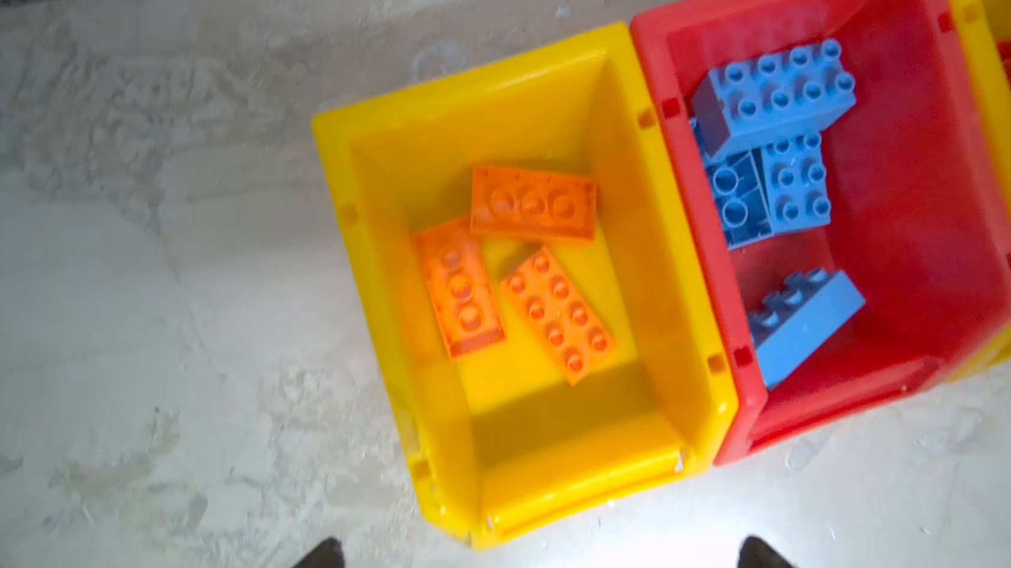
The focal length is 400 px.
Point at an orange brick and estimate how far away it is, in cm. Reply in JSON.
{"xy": [564, 323], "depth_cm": 21.2}
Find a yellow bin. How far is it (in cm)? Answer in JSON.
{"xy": [524, 448], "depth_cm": 22.1}
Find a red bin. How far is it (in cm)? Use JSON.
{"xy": [920, 238], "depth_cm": 17.8}
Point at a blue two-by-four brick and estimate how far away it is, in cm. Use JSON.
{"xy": [820, 300], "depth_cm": 19.5}
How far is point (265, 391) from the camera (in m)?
0.219
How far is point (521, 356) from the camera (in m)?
0.222
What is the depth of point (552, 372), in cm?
22.2
